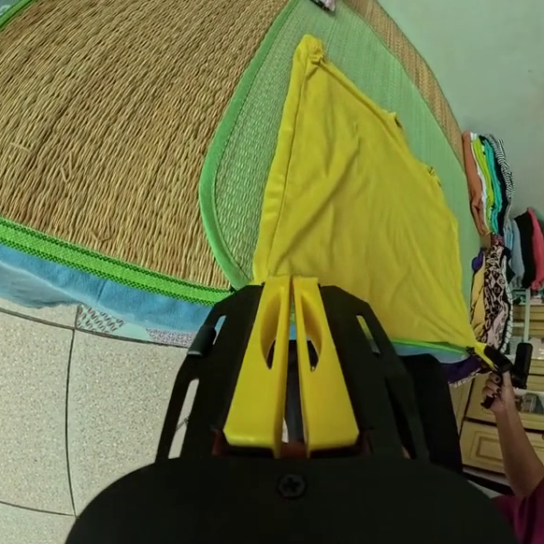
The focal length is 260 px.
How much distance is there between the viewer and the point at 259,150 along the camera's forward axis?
1.032 ft

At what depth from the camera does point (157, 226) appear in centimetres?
23.8

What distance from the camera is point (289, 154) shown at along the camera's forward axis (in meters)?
0.329

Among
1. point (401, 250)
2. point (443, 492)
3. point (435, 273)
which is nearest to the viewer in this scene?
point (443, 492)

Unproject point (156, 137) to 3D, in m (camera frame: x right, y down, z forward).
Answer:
(-0.121, -0.139, 0.240)

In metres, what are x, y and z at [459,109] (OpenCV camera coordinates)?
(0.950, -0.866, 0.999)

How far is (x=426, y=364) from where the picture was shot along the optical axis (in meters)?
0.587

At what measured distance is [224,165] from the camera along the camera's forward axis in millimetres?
284

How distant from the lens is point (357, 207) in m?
0.400

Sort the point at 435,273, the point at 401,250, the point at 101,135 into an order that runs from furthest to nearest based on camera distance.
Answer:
the point at 435,273 > the point at 401,250 > the point at 101,135

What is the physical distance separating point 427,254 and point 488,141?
104.5cm

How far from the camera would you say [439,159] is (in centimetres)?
76.0

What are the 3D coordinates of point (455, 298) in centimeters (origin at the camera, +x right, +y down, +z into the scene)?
(57.6, 7.7, 69.6)

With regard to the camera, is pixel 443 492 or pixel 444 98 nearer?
pixel 443 492

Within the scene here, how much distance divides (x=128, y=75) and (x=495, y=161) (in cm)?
147.8

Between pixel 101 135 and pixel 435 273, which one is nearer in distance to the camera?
pixel 101 135

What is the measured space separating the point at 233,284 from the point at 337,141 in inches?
11.34

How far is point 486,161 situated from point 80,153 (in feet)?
4.989

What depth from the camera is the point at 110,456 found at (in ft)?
2.258

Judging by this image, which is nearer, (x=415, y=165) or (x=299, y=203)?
(x=299, y=203)

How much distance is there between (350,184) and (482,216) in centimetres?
112.6

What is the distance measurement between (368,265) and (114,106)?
0.404 m

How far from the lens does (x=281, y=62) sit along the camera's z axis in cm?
35.3
